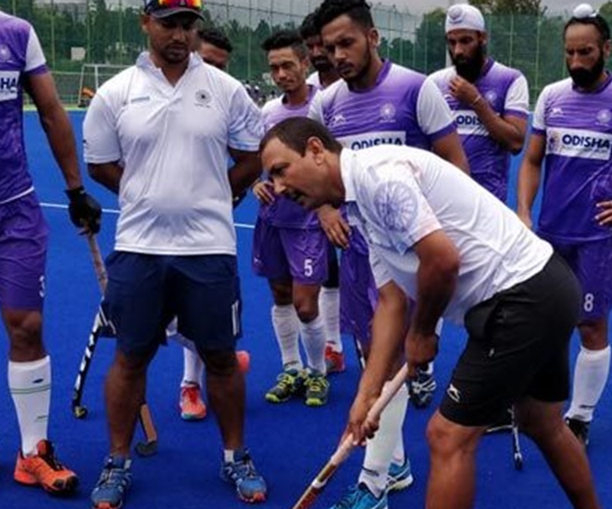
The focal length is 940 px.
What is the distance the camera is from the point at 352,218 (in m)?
3.10

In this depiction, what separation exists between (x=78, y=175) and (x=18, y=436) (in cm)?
145

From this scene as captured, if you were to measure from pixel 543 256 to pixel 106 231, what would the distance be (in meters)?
8.13

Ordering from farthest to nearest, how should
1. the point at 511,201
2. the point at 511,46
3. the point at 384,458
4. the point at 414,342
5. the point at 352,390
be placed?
the point at 511,46 > the point at 511,201 > the point at 352,390 > the point at 384,458 > the point at 414,342

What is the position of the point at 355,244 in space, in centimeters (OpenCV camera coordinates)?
(22, -5, 423)

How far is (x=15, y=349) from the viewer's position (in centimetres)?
430

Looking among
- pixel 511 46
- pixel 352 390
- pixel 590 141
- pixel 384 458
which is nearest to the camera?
pixel 384 458

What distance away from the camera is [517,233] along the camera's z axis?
3.07 m

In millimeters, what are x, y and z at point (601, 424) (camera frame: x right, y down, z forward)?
(1659, 955, 5168)

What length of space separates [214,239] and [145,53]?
86 centimetres

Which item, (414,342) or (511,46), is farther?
(511,46)

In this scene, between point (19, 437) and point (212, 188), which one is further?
point (19, 437)

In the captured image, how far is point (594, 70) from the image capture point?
4.69m

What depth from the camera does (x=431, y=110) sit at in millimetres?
4118

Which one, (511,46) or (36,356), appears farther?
(511,46)

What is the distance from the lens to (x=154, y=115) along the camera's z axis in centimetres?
397

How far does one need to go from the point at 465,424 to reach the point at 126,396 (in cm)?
173

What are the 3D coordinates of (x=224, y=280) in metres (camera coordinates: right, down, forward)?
(-0.35, 0.11, 4.08)

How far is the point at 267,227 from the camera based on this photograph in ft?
18.6

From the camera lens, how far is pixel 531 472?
445 centimetres

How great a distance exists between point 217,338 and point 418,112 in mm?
1323

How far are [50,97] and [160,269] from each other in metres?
1.03

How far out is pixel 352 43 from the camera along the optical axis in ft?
13.2
